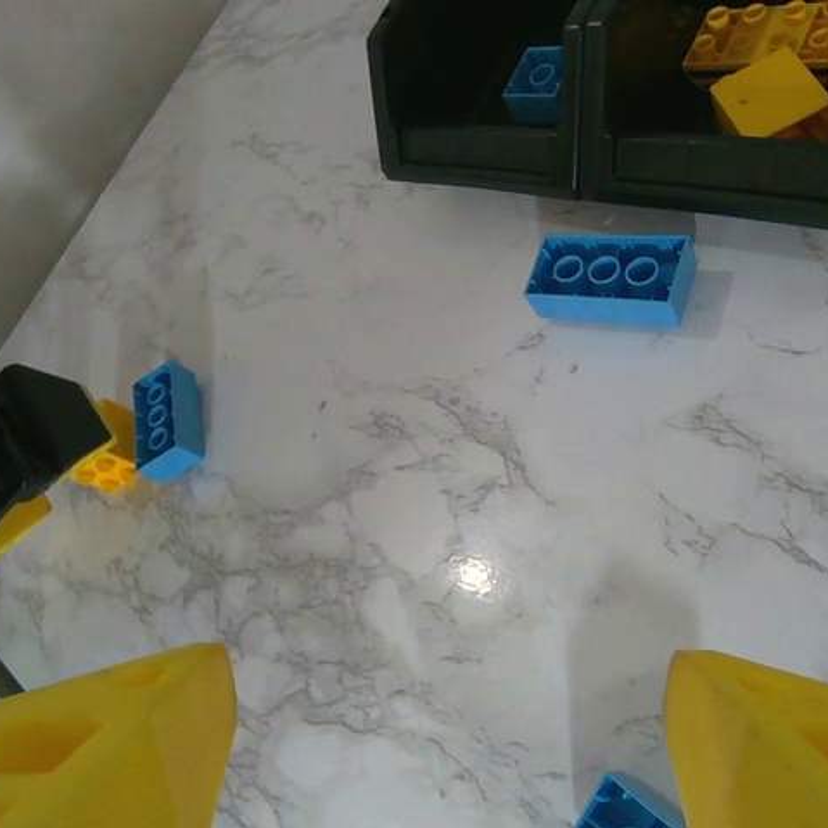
As seen in the photo, from the small blue brick seen at column 166, row 396 the gripper is off to the right.
To line up with the blue lego seen at column 605, row 280, the gripper should sidestep right.
